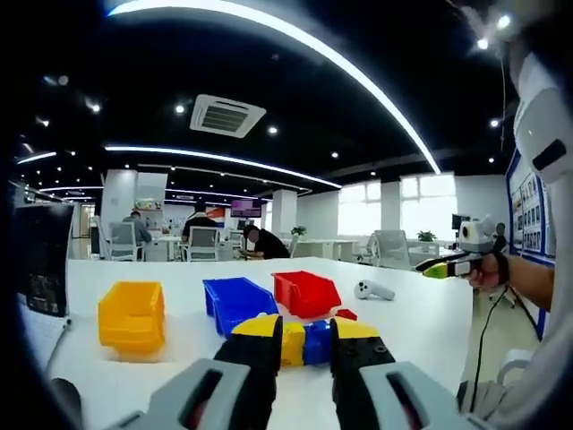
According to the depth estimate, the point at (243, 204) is 3.39 m from the camera.
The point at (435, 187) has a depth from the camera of 3.60 m.
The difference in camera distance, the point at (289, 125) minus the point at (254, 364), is 2.80 m.
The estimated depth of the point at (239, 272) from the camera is 0.83 m.
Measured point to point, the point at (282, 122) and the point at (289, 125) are 0.15 m apart.
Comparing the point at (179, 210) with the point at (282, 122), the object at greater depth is the point at (179, 210).
